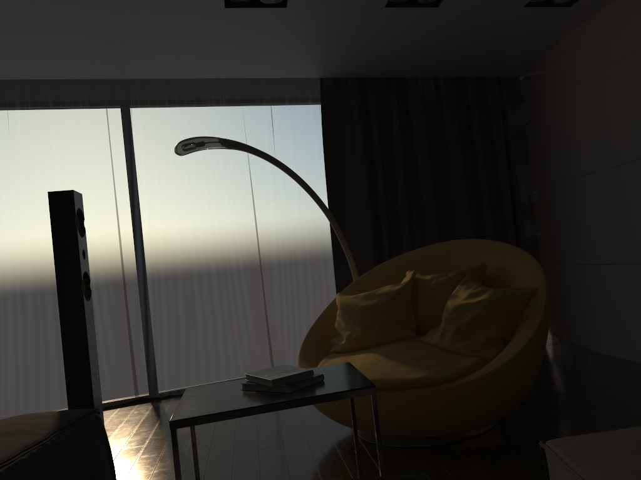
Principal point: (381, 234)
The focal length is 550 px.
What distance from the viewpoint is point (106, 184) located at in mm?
4479

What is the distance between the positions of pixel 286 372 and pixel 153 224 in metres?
3.22

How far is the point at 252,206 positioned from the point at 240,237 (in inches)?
11.3

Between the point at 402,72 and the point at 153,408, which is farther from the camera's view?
the point at 402,72

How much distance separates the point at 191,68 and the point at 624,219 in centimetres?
332

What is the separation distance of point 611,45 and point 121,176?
3880 millimetres

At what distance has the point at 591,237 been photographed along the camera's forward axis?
4258mm

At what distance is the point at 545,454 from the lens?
1554mm

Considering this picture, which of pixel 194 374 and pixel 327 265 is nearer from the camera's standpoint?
pixel 194 374

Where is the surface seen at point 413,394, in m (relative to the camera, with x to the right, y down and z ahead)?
(0.15, 0.74, 2.54)

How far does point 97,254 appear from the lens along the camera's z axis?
442cm

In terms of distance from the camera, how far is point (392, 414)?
2591mm

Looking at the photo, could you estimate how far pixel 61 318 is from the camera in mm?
1676

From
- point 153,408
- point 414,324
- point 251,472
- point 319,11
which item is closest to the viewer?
point 251,472

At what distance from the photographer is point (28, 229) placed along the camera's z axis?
4.29 meters

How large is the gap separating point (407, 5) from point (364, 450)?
265 centimetres

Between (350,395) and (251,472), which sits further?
(251,472)

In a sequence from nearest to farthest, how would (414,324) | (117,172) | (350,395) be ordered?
1. (350,395)
2. (414,324)
3. (117,172)

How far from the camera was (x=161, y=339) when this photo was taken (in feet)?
14.8

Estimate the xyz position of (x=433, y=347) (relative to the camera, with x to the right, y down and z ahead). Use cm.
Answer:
(27, 59, 288)

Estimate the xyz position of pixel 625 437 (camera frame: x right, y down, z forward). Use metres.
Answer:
(0.64, 0.54, 1.45)

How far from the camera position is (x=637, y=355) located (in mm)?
3889

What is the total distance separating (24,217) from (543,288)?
3894 mm
